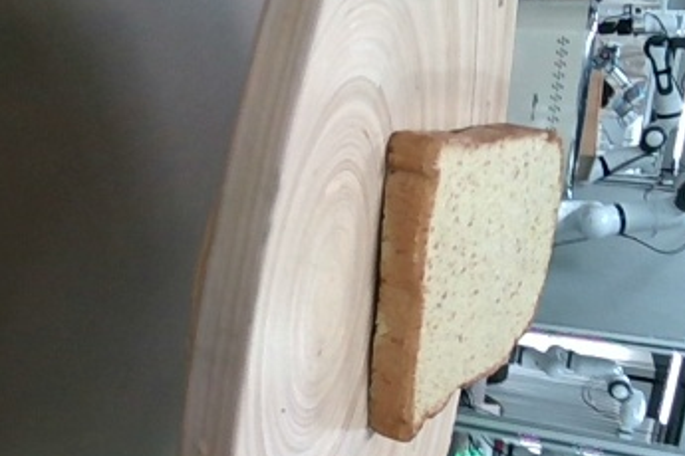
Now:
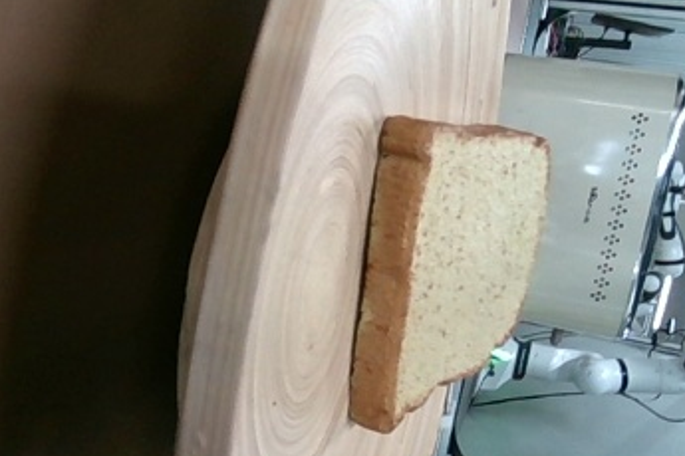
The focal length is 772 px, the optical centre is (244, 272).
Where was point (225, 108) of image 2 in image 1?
hidden
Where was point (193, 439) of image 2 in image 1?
moved
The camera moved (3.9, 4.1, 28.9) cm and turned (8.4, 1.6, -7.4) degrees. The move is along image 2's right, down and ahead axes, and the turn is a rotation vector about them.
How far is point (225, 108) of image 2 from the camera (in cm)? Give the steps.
In image 1: hidden, so can't triangulate
Depth by eye ≈ 19.6 cm
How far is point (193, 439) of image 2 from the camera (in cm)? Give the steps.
In image 1: it moved, so can't triangulate
Depth by eye ≈ 9.9 cm
